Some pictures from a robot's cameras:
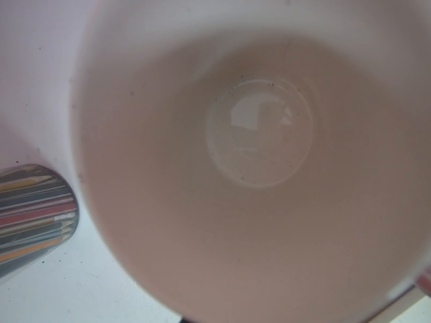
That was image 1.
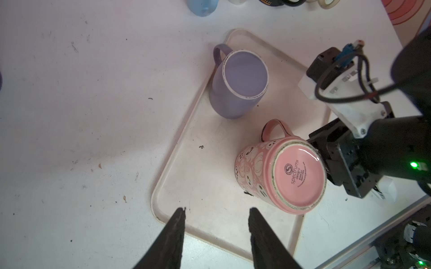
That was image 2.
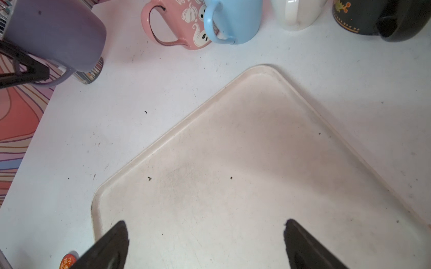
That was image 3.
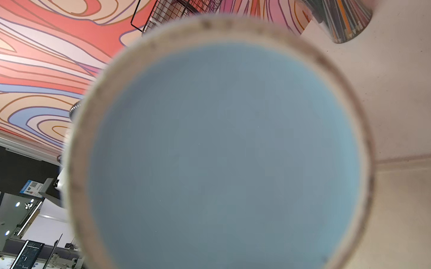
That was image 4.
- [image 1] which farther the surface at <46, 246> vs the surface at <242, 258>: the surface at <46, 246>
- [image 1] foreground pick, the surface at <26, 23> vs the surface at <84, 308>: the surface at <26, 23>
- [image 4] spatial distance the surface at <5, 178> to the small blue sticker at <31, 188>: 3.1 in
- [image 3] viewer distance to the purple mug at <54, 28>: 7.4 in
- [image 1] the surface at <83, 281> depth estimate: 8.6 in
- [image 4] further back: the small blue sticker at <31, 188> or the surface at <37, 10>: the small blue sticker at <31, 188>
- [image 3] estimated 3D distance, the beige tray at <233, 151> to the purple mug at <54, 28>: 10.4 in
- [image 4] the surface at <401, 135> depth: 11.2 in
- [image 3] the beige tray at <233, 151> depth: 9.7 in
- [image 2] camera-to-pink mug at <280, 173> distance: 6.5 in
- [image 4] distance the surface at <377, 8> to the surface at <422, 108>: 9.5 in
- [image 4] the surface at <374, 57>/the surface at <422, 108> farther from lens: the surface at <374, 57>
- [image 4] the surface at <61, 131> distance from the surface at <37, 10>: 13.0 in
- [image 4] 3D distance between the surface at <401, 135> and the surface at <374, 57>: 6.3 in
